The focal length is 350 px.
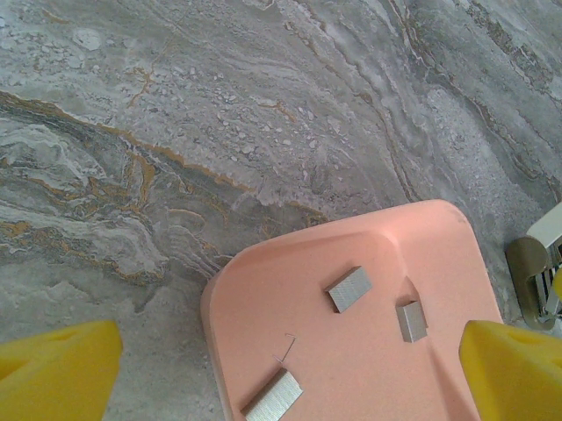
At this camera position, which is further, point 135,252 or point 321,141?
point 321,141

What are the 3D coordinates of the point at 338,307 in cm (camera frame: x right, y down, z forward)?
(2.6, 4.7, 16.6)

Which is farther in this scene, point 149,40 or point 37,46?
point 149,40

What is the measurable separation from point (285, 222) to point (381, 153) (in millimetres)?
81

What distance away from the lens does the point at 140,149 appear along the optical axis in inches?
5.77

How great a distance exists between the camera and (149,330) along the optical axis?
134mm

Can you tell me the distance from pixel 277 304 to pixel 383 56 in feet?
0.578

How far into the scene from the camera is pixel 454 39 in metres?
0.270

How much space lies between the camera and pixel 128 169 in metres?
0.143

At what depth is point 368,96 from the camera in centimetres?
21.4

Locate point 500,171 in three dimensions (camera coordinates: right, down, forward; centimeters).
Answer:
(16.4, -3.0, 26.1)

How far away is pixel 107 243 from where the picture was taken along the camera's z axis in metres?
0.134

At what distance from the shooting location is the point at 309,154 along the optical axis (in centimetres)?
18.5

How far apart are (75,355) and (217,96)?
5.04 inches

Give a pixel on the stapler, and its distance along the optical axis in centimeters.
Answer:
[537,267], 22.5 centimeters

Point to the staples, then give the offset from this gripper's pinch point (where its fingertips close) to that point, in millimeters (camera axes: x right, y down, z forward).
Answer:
(349,288), offset (30, 4, 78)

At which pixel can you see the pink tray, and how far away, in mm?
(263, 259), 158 mm

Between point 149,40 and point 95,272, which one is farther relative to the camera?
point 149,40

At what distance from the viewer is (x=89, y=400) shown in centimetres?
8.1

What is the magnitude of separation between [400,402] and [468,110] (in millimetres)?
209
